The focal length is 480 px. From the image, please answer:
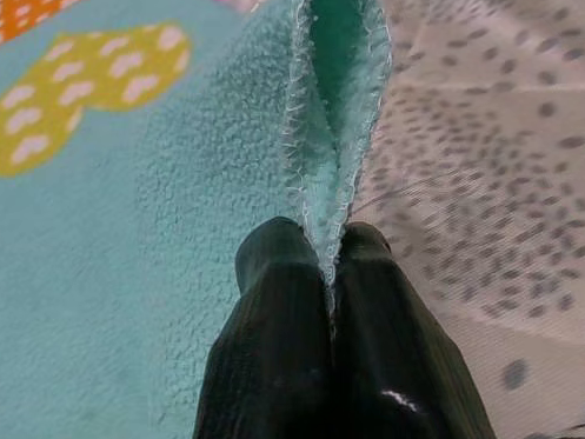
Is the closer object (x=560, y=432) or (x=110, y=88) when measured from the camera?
(x=560, y=432)

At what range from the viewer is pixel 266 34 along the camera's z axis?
9.6 centimetres

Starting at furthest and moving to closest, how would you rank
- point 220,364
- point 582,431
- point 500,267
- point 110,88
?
1. point 110,88
2. point 500,267
3. point 582,431
4. point 220,364

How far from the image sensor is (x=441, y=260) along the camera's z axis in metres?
0.150

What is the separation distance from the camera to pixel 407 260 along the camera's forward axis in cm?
15.1

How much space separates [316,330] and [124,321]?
10.3 centimetres

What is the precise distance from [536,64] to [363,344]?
179 mm

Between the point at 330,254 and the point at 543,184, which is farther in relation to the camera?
the point at 543,184

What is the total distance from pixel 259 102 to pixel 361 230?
0.037 meters

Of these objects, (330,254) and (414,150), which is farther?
(414,150)

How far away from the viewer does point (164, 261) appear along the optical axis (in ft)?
0.477

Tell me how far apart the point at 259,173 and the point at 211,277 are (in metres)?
0.031

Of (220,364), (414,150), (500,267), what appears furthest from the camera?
(414,150)

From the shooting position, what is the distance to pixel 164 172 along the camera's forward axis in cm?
16.2

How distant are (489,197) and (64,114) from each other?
0.683 ft

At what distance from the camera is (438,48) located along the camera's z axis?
218mm

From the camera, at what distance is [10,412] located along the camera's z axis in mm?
147

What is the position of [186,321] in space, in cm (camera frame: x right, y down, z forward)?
(-2.8, 2.7, 12.6)

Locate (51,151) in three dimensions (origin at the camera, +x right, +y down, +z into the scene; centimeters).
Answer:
(-11.6, -3.3, 22.9)

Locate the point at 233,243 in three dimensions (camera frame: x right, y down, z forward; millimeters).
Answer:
(-15, 6, 118)

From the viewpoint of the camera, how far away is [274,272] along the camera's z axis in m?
0.071

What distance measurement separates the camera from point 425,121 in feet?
0.626
